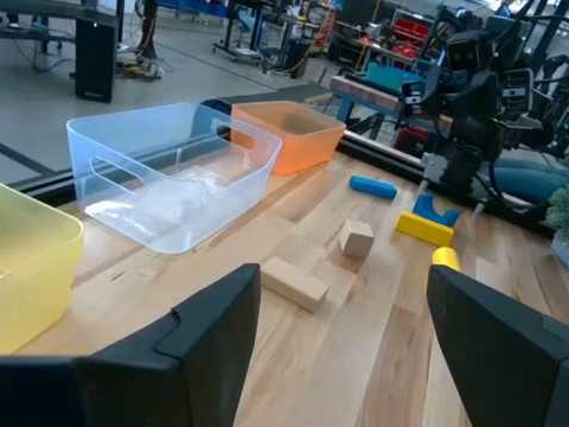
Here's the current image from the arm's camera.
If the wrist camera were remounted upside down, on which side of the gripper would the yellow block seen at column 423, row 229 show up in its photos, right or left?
left
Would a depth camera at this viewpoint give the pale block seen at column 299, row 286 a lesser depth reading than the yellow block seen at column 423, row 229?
yes
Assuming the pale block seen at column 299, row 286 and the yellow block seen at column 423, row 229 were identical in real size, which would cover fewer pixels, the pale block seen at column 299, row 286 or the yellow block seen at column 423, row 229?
the yellow block
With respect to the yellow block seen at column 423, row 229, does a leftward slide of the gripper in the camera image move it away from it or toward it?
away from it
